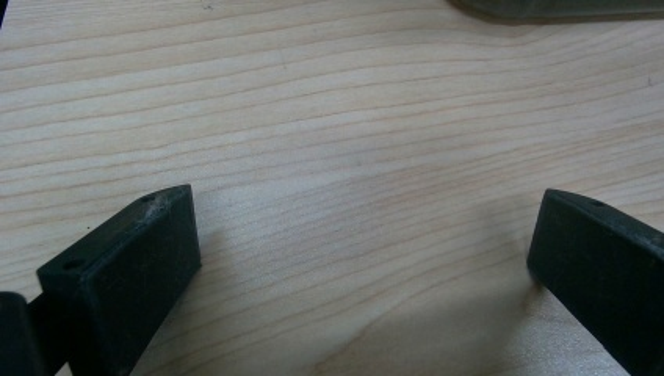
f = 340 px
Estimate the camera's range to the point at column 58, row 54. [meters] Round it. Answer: 0.13
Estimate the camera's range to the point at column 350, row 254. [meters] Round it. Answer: 0.10
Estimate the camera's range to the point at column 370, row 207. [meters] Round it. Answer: 0.10
